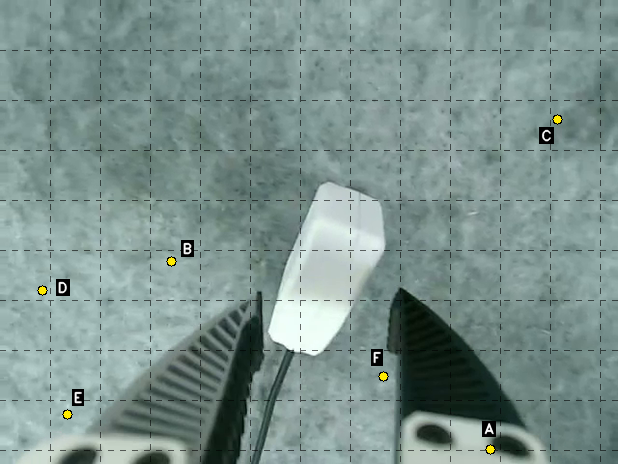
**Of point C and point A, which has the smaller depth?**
point A

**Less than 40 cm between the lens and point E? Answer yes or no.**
yes

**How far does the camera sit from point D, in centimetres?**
17.5 cm

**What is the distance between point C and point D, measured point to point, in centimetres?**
19.8 cm

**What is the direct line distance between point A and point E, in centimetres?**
19.0 cm

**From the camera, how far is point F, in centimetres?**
17.7 cm

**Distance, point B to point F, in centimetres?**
9.6 cm

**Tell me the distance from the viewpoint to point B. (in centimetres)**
16.7 cm

